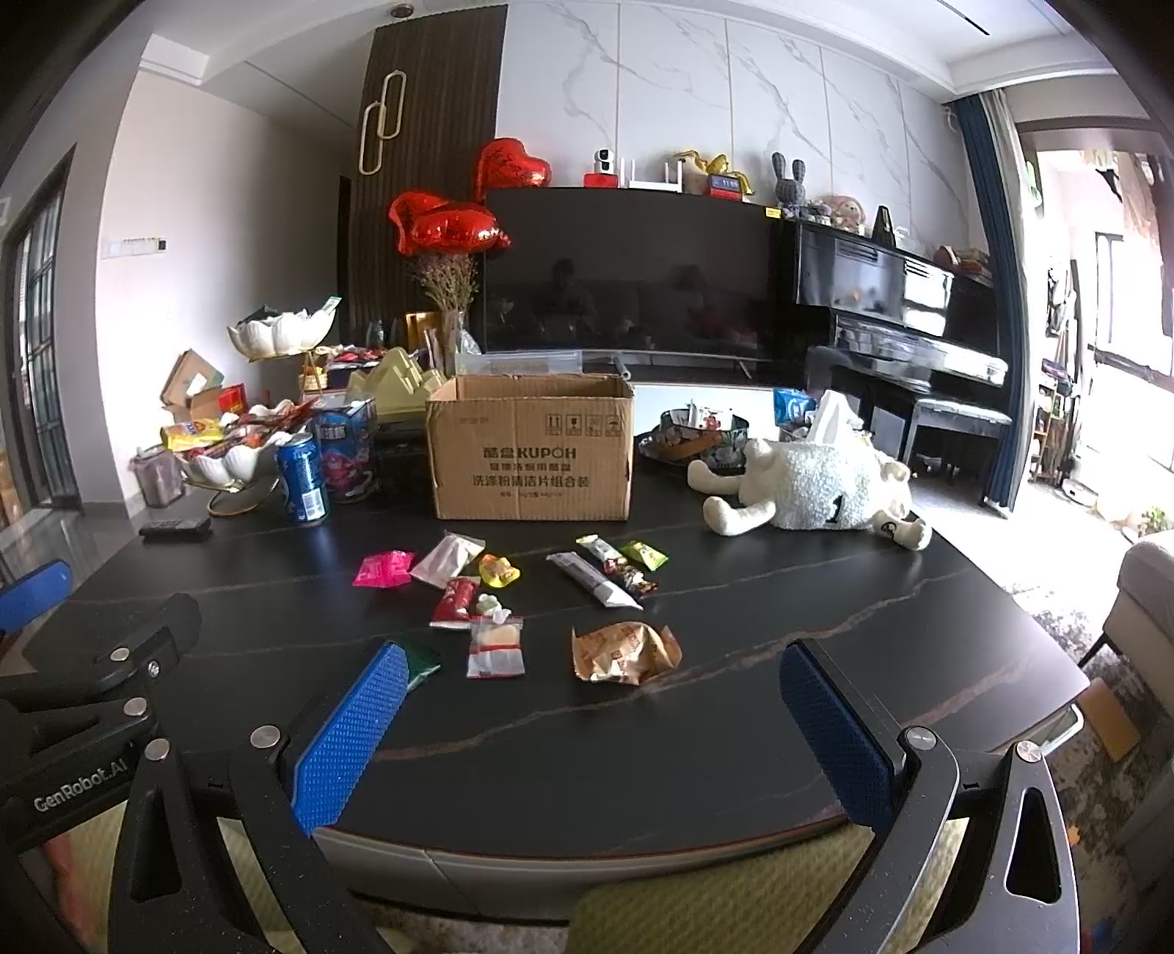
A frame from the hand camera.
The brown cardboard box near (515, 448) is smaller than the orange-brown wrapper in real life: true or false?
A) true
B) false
B
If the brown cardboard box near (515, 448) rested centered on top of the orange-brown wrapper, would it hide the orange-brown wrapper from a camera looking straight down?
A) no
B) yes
B
